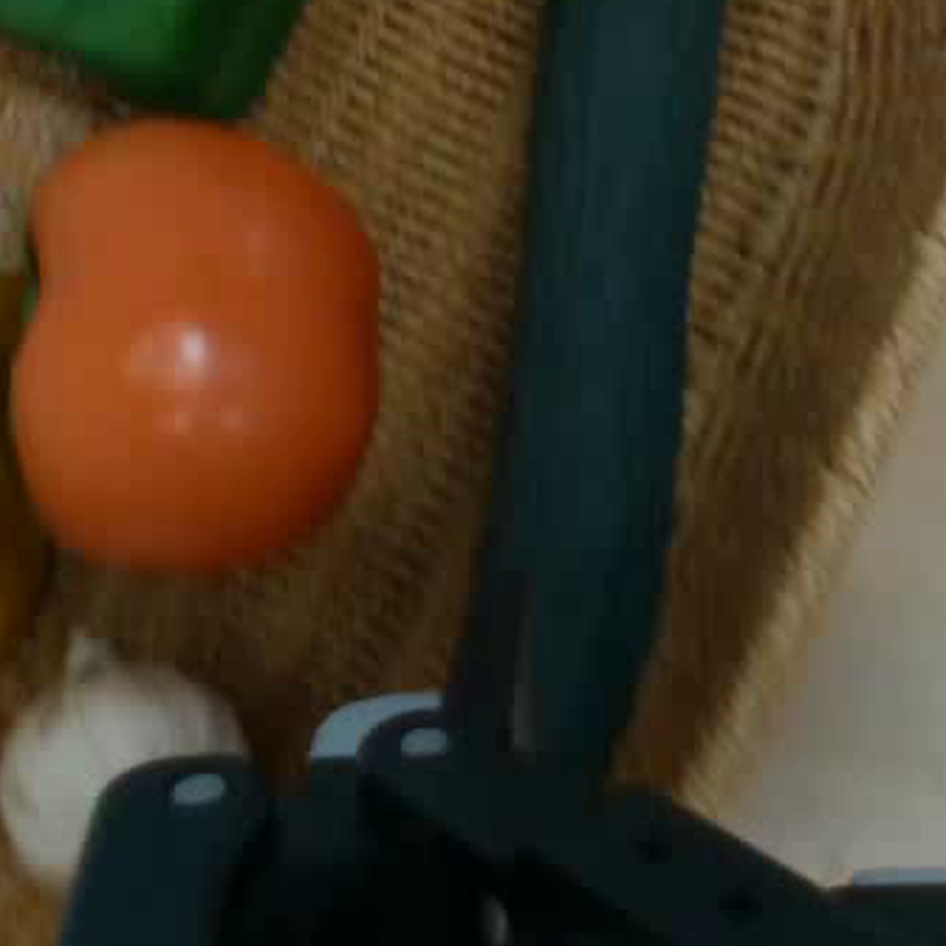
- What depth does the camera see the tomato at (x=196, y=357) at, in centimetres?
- 31 cm
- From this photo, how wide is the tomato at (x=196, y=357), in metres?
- 0.06 m
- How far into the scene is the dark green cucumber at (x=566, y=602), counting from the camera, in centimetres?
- 34 cm
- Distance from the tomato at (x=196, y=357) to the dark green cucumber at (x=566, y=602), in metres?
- 0.09 m
